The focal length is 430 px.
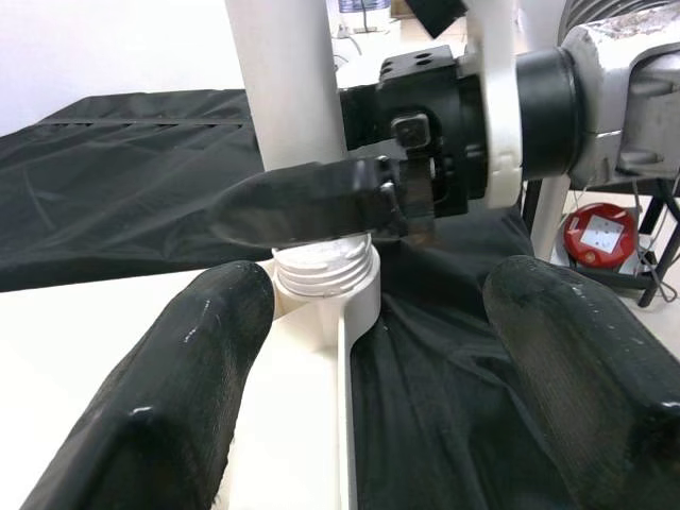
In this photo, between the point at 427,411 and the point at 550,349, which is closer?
the point at 550,349

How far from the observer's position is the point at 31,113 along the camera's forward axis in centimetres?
60.7

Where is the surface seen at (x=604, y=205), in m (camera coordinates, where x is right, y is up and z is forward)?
(0.608, 0.117, 1.022)

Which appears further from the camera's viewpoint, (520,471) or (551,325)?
(520,471)

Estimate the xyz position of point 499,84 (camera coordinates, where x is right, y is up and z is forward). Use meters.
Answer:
(0.047, 0.053, 0.134)

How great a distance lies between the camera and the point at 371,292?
22.4 cm

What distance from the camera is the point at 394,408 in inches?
7.69

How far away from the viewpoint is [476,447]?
0.175 m

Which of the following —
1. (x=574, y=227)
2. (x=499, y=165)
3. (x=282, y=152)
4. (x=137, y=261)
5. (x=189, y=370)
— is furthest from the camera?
(x=574, y=227)

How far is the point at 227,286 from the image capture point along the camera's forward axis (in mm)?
82

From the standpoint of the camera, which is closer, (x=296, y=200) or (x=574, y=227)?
(x=296, y=200)

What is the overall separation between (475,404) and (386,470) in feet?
0.158

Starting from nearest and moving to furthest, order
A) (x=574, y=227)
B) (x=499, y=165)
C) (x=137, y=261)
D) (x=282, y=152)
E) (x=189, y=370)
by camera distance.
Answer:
(x=189, y=370) < (x=499, y=165) < (x=282, y=152) < (x=137, y=261) < (x=574, y=227)

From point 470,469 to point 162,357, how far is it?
0.488 feet

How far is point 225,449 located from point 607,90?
0.474 ft

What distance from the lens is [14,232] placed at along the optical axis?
13.70 inches

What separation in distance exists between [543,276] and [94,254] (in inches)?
12.23

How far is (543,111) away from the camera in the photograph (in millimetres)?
144

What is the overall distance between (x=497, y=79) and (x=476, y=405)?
0.437ft

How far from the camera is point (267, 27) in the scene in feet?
0.533

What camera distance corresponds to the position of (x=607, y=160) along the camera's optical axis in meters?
0.147

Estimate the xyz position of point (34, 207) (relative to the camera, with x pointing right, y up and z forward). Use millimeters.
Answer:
(-284, 43, 382)

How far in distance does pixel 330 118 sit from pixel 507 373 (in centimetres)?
13.8
